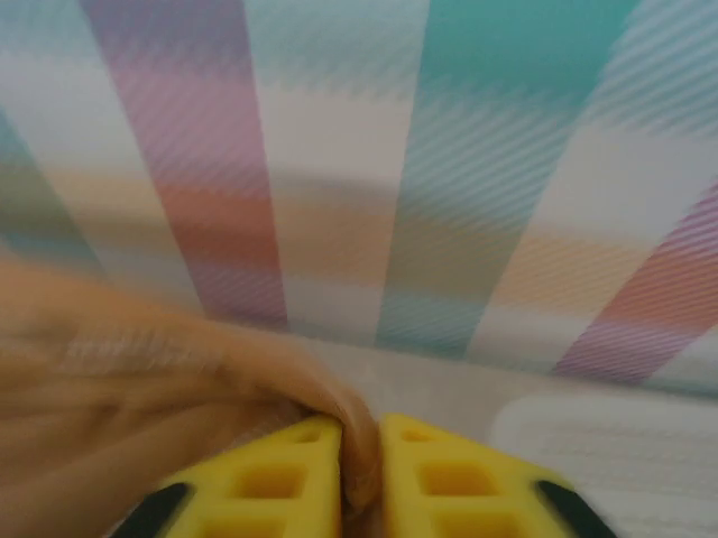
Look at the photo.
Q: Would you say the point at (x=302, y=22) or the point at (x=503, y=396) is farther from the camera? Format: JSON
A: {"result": "point at (x=503, y=396)"}
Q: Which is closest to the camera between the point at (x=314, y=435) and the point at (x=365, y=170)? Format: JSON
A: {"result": "point at (x=314, y=435)"}
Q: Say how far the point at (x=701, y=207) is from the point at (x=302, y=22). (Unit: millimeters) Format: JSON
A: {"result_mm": 253}
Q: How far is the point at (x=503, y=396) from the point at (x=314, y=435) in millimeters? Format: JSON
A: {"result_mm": 355}
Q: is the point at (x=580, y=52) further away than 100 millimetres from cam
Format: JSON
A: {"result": true}
